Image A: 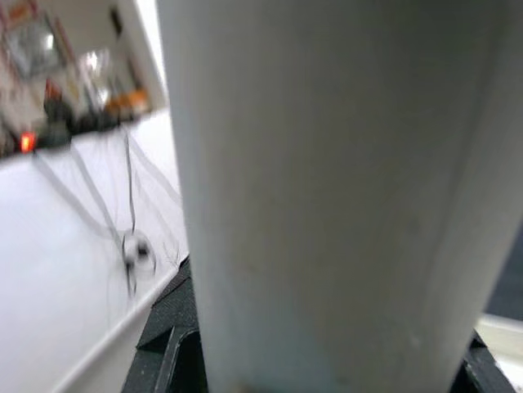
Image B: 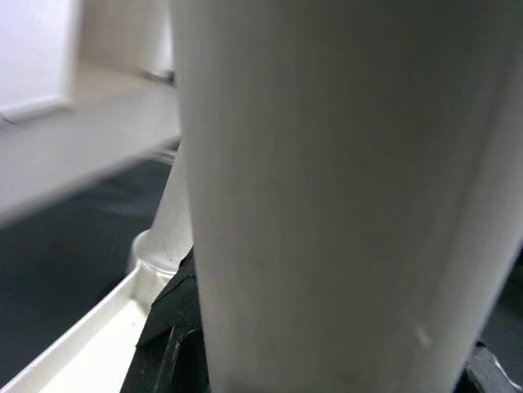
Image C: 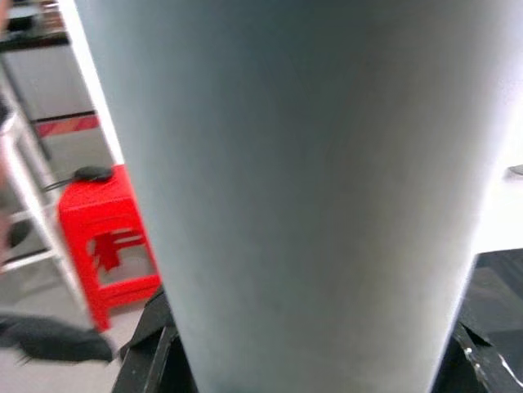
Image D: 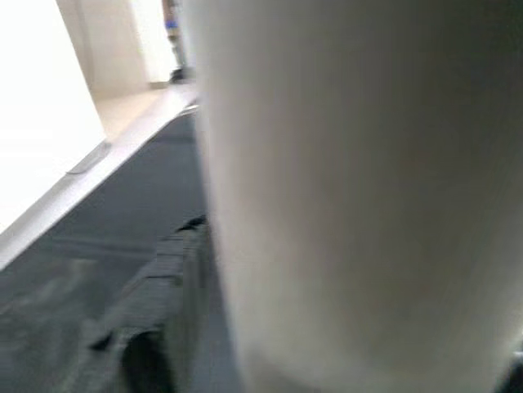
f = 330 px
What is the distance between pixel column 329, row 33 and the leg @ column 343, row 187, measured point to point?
2.6 cm

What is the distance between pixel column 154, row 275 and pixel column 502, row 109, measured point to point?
6.9 cm

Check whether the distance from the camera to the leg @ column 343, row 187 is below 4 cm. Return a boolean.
false

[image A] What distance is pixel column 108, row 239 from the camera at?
123.4 cm

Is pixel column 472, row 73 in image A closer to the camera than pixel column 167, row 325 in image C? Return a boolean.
true

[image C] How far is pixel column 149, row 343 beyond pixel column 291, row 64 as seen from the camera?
2.9 cm

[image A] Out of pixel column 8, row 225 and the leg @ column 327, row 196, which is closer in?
the leg @ column 327, row 196

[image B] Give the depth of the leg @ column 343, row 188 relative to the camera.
4.4 cm

